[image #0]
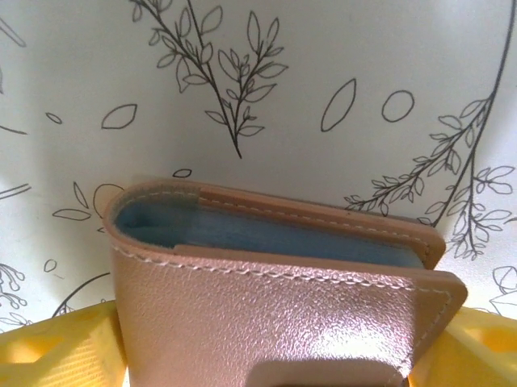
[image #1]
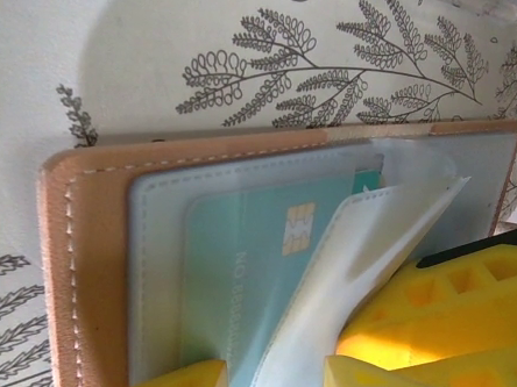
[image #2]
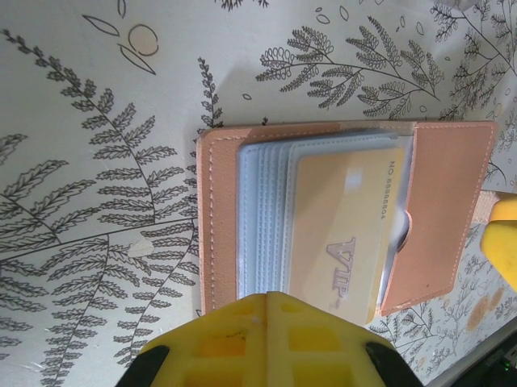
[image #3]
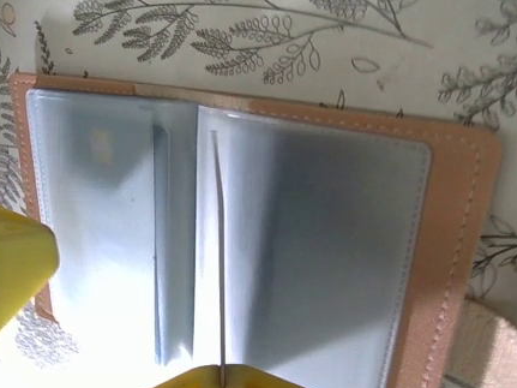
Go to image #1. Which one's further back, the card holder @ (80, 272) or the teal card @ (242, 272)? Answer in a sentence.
Comparing the teal card @ (242, 272) and the card holder @ (80, 272), the more distant object is the teal card.
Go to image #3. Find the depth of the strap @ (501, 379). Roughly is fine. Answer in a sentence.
The range from the camera to the strap @ (501, 379) is 12cm.
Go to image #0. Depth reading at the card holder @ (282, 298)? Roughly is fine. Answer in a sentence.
The depth of the card holder @ (282, 298) is 6cm.
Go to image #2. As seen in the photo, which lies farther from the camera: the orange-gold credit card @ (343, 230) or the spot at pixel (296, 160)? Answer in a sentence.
As for the orange-gold credit card @ (343, 230) and the spot at pixel (296, 160), the farther away is the orange-gold credit card @ (343, 230).
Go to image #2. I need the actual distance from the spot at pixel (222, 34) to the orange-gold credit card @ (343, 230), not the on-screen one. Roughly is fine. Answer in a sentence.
The orange-gold credit card @ (343, 230) lies at a distance from the spot at pixel (222, 34) of about 8cm.
